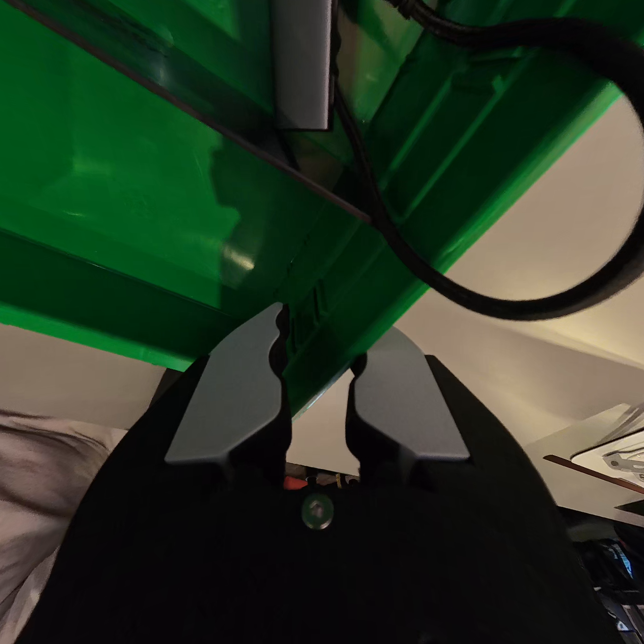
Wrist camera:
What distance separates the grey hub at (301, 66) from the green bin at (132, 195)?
Looks like 4.7 inches.
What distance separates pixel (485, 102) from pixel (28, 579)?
Looks like 18.3 inches.
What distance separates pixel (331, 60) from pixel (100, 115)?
Looks like 4.6 inches.
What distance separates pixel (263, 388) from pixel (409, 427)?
Looks like 1.7 inches.
